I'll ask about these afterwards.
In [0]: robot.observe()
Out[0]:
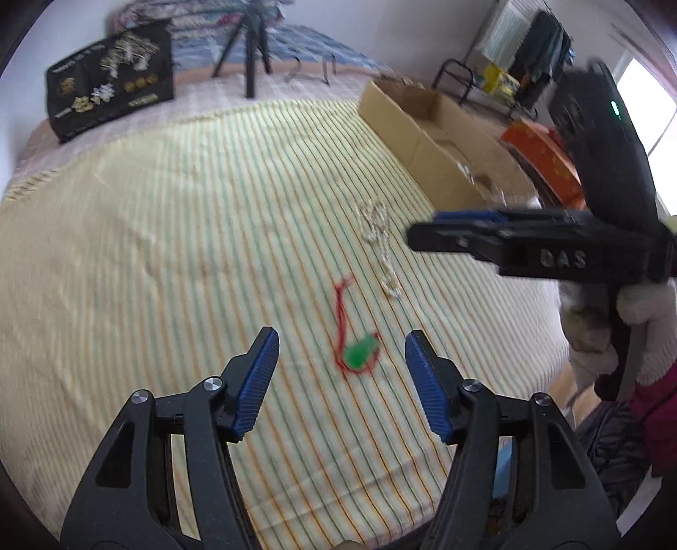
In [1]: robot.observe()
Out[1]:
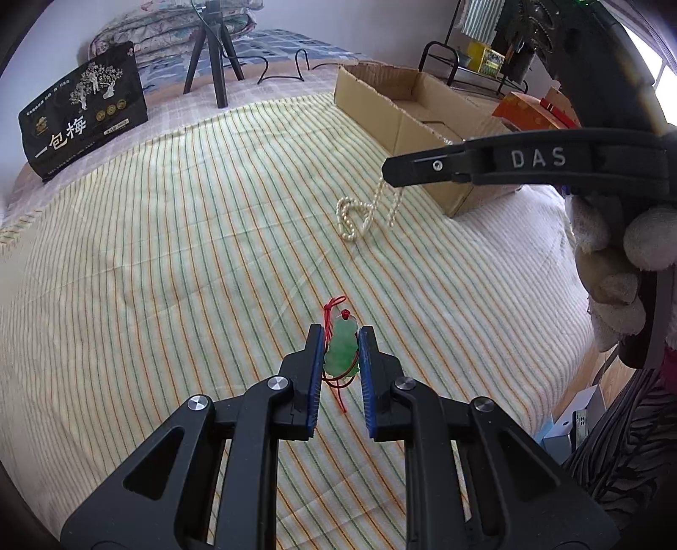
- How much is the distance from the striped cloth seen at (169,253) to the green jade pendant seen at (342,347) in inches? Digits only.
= 6.0
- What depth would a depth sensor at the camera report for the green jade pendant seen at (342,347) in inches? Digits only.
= 4.4
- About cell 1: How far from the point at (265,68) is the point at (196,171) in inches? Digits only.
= 15.3
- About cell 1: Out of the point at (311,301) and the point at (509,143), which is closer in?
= point at (509,143)
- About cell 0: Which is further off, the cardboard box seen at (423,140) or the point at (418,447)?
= cardboard box seen at (423,140)
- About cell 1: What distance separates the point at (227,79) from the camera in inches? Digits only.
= 14.8
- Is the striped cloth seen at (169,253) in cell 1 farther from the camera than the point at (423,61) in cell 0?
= no
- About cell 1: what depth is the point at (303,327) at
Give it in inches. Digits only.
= 6.3
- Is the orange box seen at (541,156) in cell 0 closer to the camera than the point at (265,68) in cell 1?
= no
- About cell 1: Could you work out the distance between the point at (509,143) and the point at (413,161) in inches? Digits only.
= 2.6
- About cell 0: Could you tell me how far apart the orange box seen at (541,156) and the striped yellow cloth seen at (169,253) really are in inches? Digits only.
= 72.8
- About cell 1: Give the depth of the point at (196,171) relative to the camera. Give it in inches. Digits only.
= 8.7
